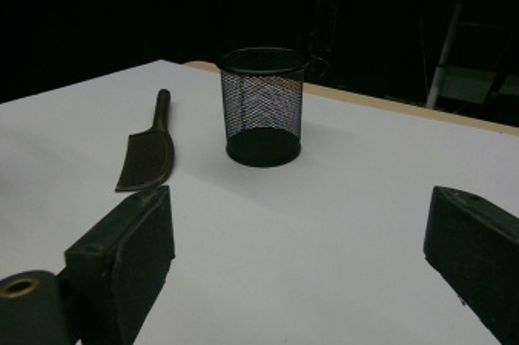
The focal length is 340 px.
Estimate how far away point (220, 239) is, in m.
0.259
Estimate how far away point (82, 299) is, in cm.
6.0
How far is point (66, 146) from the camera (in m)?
0.379
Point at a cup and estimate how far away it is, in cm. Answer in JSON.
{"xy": [261, 71], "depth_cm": 28.5}
